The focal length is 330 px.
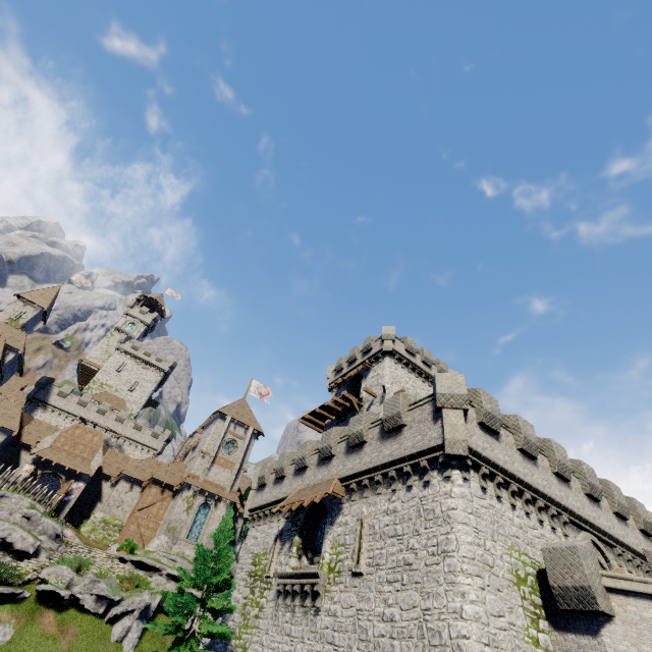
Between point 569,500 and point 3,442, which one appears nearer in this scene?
point 569,500

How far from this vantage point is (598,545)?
652 inches

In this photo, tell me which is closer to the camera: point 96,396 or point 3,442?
point 3,442

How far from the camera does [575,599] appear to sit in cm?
1116

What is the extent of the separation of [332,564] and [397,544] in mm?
4472

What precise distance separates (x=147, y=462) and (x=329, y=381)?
25.3 meters

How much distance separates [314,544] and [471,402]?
12.5 metres

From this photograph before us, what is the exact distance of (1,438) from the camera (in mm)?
33844

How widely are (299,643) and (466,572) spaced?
31.7 ft

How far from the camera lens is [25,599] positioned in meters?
20.8

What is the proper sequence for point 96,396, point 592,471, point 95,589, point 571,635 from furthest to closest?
point 96,396
point 95,589
point 592,471
point 571,635

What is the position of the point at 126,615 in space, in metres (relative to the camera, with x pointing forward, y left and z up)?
(23.02, 14.06, -20.46)

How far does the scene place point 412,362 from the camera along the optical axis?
1352 inches

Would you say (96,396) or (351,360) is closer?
(351,360)

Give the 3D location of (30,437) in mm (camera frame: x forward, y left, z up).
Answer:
(37406, 33958, -12800)

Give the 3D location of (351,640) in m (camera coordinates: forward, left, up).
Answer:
(12.98, -1.03, -12.51)

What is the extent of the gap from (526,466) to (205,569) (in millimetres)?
17607

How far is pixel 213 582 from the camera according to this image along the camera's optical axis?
18828 mm

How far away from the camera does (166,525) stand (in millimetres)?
33688

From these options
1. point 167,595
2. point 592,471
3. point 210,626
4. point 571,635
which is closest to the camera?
point 571,635

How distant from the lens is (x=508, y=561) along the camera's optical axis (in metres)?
12.2

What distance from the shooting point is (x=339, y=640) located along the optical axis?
13438 millimetres

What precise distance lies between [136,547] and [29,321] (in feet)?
116
